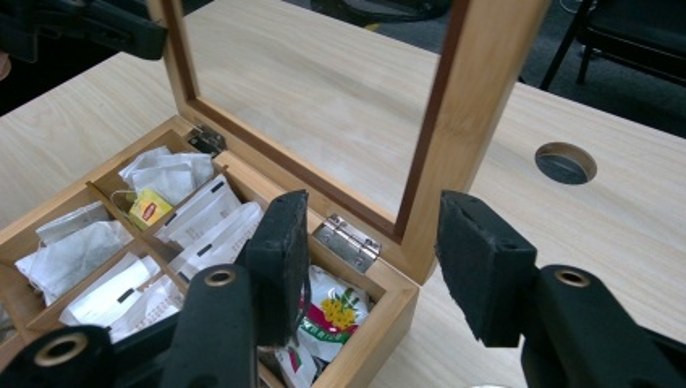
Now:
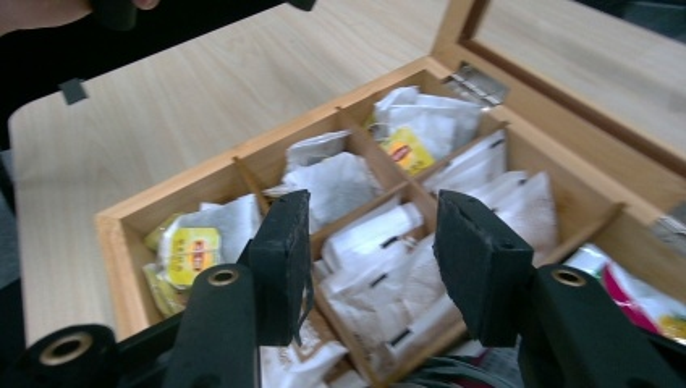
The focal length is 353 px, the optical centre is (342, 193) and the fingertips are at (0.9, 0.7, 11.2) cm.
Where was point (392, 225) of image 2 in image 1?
[131, 279]
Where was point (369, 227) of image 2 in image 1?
[108, 286]
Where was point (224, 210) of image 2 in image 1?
out of view
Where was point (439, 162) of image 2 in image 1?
[167, 214]
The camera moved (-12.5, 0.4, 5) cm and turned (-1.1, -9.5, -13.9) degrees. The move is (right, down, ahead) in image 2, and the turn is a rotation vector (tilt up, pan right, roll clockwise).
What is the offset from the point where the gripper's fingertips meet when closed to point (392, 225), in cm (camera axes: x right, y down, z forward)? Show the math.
Match in image 1: (131, 279)
Lens distortion: small
Corrected for the turn = (131, 279) rotated by (1.1, 9.5, 13.9) degrees = (192, 223)
Shift in x = 192 - 392 = -200 px
Pixels from centre = 192 - 342 = -150 px
Depth = (focal length * move right - pixels from centre * move ahead) / shift = (353 * (-12.5) - (-150) * 5) / (-200) = (-4412.5 - (-750)) / (-200) = -3662.5 / (-200) = 18.3 cm
Right of the camera = (x - centre x) * depth / focal length = (392 - 342) * 18.3 / 353 = 2.6 cm
Down from the camera = (y - centre y) * depth / focal length = (225 - 193) * 18.3 / 353 = 1.7 cm
From the fingertips = (right, down, depth) - fingertips = (2.6, 1.7, 18.3) - (0.9, 0.7, 11.2) = (1.7, 1.0, 7.1) cm
Between the fingers? no
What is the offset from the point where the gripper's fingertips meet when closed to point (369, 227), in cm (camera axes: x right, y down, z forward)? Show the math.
Match in image 1: (108, 286)
Lens distortion: small
Corrected for the turn = (108, 286) rotated by (1.1, 9.5, 13.9) degrees = (172, 224)
Shift in x = 172 - 369 = -197 px
Pixels from centre = 172 - 342 = -170 px
Depth = (focal length * move right - pixels from centre * move ahead) / shift = (353 * (-12.5) - (-170) * 5) / (-197) = (-4412.5 - (-850)) / (-197) = -3562.5 / (-197) = 18.1 cm
Right of the camera = (x - centre x) * depth / focal length = (369 - 342) * 18.1 / 353 = 1.4 cm
Down from the camera = (y - centre y) * depth / focal length = (227 - 193) * 18.1 / 353 = 1.7 cm
From the fingertips = (right, down, depth) - fingertips = (1.4, 1.7, 18.1) - (0.9, 0.7, 11.2) = (0.5, 1.0, 6.9) cm
Between the fingers? no
